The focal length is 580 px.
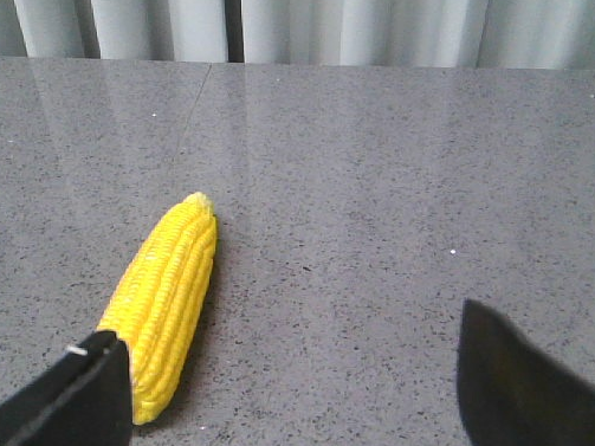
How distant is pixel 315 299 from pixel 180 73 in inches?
15.31

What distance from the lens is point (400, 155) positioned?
0.527m

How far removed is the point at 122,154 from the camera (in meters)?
0.522

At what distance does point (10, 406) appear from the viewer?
8.5 centimetres

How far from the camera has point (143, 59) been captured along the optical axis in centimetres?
70.3

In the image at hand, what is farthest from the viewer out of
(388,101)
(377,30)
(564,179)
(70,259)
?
(377,30)

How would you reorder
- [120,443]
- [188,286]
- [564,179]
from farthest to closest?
[564,179] > [188,286] > [120,443]

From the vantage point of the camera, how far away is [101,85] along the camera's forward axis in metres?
0.635

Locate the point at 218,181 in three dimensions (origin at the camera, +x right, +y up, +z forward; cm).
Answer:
(-6.7, 3.5, 48.9)

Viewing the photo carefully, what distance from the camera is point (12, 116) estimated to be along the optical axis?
0.574 m

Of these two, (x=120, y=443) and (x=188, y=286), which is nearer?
(x=120, y=443)

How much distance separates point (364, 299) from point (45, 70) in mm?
493

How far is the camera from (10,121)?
1.862ft

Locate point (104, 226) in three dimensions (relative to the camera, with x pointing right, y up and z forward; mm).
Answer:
(-145, -3, 437)

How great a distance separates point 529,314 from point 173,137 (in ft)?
1.128

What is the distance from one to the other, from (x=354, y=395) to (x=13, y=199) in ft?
1.032

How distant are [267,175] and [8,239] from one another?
8.10 inches

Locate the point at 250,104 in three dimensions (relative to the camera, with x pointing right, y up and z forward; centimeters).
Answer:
(-5.0, 12.4, 60.6)

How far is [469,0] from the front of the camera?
0.642 m

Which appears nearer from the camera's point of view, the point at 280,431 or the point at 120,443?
the point at 120,443

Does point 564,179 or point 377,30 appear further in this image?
point 377,30

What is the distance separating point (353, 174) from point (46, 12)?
0.424 meters

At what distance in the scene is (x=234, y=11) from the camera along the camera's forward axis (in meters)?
0.667
